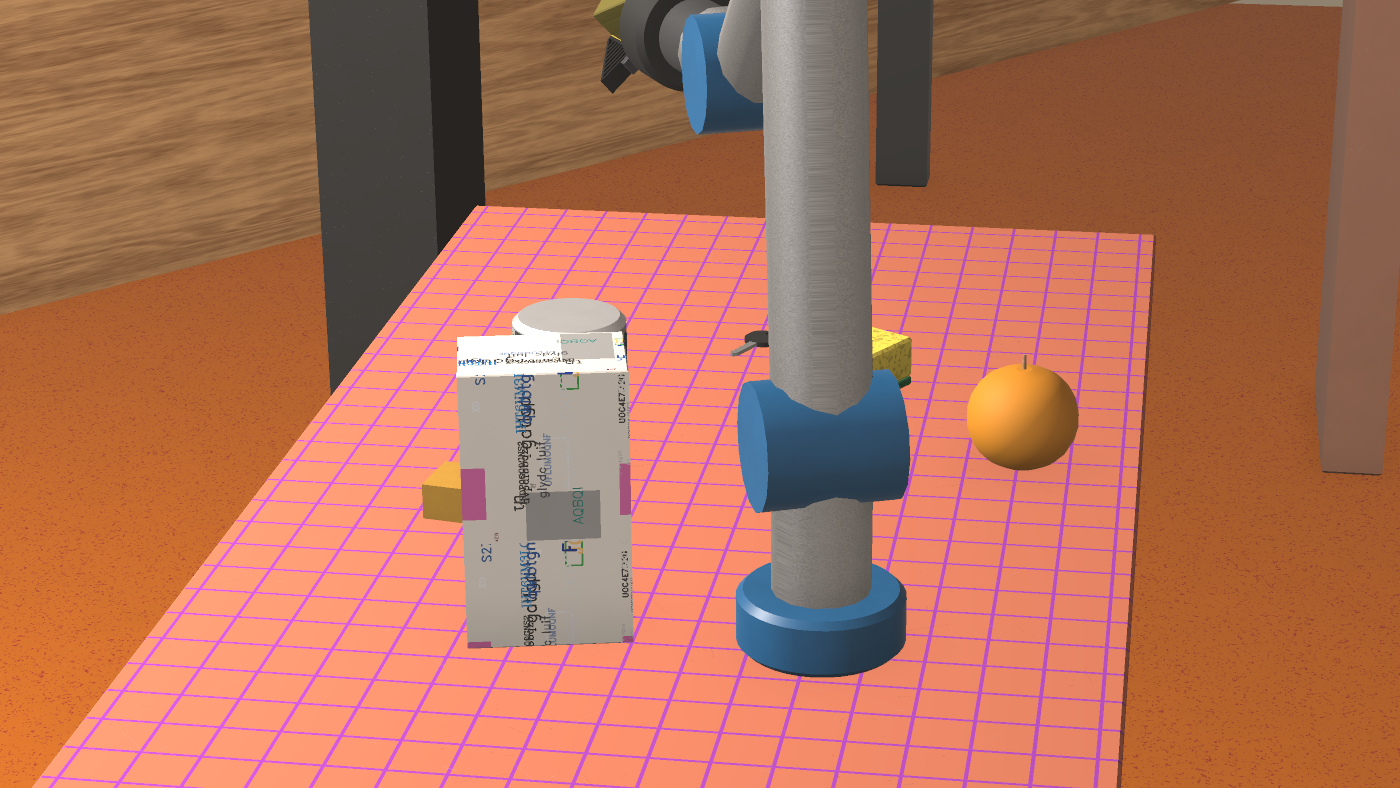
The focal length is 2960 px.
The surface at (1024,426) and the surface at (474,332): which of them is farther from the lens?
The surface at (474,332).
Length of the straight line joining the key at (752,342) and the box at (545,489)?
Approx. 1.7 feet.
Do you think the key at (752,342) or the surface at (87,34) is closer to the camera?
The key at (752,342).
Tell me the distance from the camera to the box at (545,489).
Approx. 5.5 feet.
